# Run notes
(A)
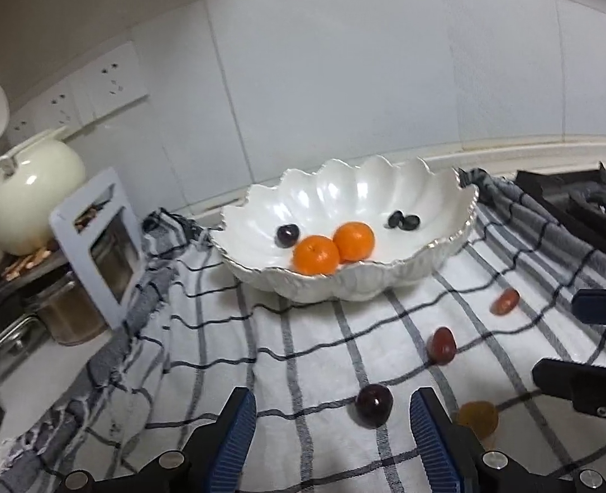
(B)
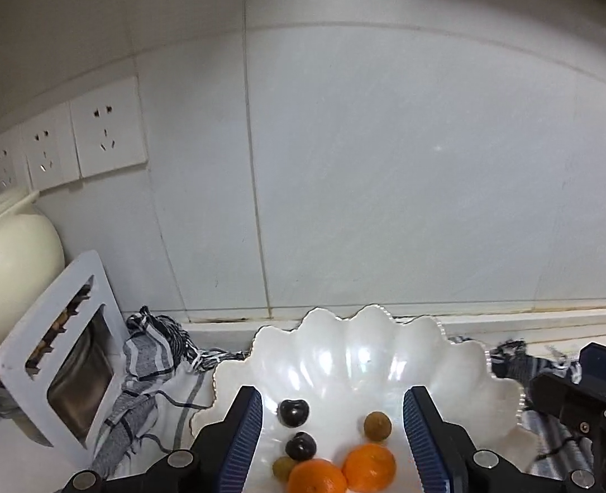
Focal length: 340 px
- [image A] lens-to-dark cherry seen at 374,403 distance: 8 inches.
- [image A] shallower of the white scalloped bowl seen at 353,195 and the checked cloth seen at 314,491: The checked cloth.
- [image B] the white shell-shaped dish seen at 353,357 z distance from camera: 14 inches.
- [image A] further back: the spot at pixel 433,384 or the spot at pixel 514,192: The spot at pixel 514,192.
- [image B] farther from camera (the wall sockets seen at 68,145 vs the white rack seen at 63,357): The wall sockets.
